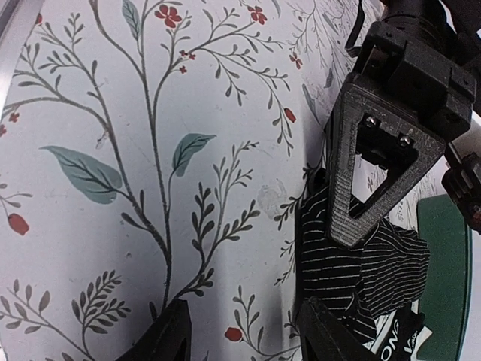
Moving the green divided tray seen at column 446, row 296 over to the striped fabric seen at column 343, row 281 requires a horizontal shift in the frame to the left.
the striped fabric seen at column 343, row 281 is the destination; in depth from the camera, the green divided tray seen at column 446, row 296 goes closer
The vertical direction in the image that takes the gripper away from the green divided tray seen at column 446, row 296 is up.
